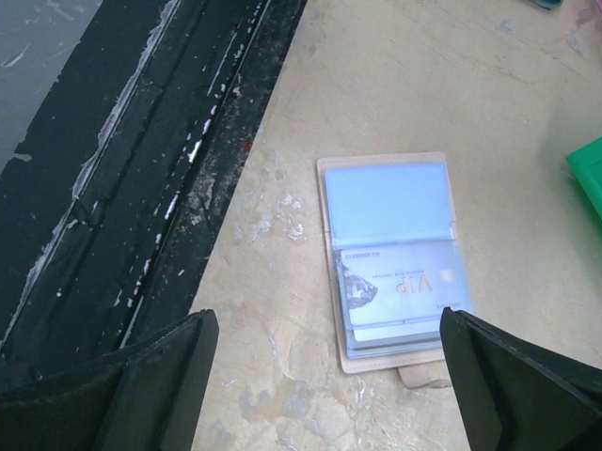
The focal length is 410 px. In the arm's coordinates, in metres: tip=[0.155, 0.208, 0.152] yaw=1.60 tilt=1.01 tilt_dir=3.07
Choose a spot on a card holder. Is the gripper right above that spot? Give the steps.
Card holder: pixel (389, 202)
Spot straight below the gripper: (294, 336)
Error right in the image ≈ 0.069 m
Error up in the image ≈ 0.097 m
Image right, in the arm's axes = (cos(yaw), sin(yaw)) = (cos(1.60), sin(1.60)) = (-0.029, 1.000)
Image up, in the arm's axes = (-sin(yaw), cos(yaw)) = (-1.000, -0.029)
Move = error right · image right + error up · image up = 0.069 · (-0.029, 1.000) + 0.097 · (-1.000, -0.029) = (-0.099, 0.066) m
New position = tip + move = (0.155, 0.208) + (-0.099, 0.066) = (0.056, 0.274) m
Distance to move = √((-0.099)² + 0.066²) = 0.119 m
Lined up (within 0.02 m)? 0.119 ≥ 0.02, so no
